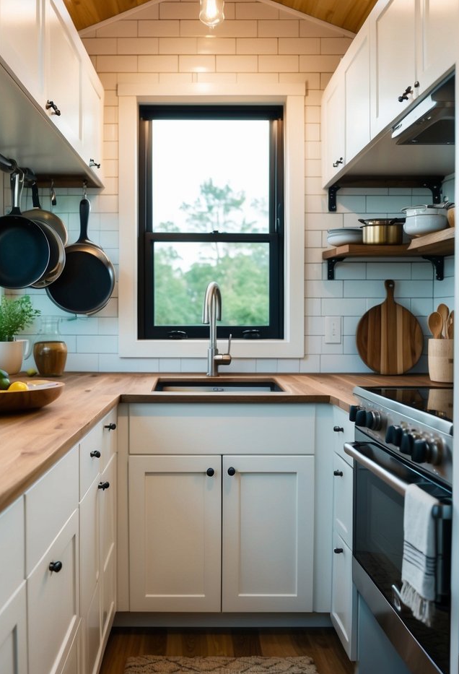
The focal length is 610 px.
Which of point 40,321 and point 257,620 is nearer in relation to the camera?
point 257,620

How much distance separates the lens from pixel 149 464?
2361 millimetres

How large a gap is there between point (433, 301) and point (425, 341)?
0.20m

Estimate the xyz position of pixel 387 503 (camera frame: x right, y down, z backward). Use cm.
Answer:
(44, 46, -173)

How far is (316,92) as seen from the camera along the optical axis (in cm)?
302

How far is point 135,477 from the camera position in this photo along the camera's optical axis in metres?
2.36

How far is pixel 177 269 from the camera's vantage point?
3.12 m

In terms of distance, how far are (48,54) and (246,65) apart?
1289 millimetres

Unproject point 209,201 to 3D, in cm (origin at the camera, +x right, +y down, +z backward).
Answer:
(-10, -70, -312)

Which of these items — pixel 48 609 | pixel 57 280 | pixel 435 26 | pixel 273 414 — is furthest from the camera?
pixel 57 280

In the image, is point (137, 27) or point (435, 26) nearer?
point (435, 26)

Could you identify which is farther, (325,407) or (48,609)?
(325,407)

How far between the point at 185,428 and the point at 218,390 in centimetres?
62

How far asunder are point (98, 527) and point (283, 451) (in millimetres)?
784

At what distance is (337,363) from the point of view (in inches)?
121

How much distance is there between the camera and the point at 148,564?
2.38 m

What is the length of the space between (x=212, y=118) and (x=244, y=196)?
0.44 metres

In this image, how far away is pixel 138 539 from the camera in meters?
2.37

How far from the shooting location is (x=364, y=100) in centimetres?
233

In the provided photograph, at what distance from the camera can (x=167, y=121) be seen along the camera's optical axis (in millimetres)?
3102

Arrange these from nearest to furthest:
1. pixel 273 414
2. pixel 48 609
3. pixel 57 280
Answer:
pixel 48 609 → pixel 273 414 → pixel 57 280

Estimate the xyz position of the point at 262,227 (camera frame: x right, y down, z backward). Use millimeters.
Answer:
(170, -568, -3137)

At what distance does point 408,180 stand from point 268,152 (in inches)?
28.3
